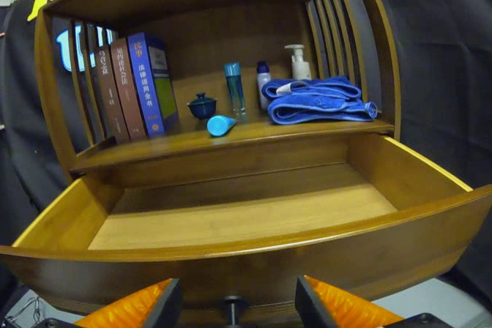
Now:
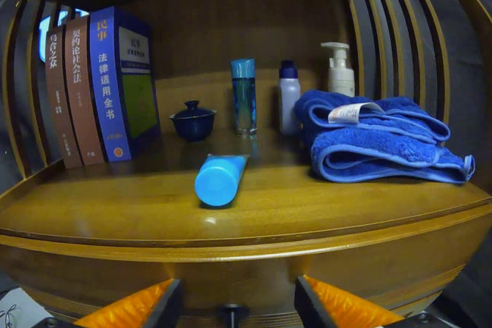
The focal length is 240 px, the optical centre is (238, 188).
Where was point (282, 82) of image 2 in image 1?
[259, 76]
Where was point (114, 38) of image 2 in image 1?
[147, 54]
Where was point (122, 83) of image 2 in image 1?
[155, 83]
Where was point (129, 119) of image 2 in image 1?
[161, 106]
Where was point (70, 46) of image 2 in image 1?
[116, 59]
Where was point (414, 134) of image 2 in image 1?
[327, 94]
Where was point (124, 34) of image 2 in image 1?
[152, 51]
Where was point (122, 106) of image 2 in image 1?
[157, 98]
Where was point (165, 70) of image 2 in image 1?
[179, 73]
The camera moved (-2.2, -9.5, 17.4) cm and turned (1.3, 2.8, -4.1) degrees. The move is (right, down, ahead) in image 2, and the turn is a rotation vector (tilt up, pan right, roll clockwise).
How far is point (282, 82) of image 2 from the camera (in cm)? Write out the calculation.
Match in image 1: (259, 76)
Lens distortion: too large to triangulate
Depth ≈ 31.6 cm
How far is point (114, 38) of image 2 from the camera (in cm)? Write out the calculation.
Match in image 1: (147, 54)
Lens distortion: too large to triangulate
Depth ≈ 22.6 cm
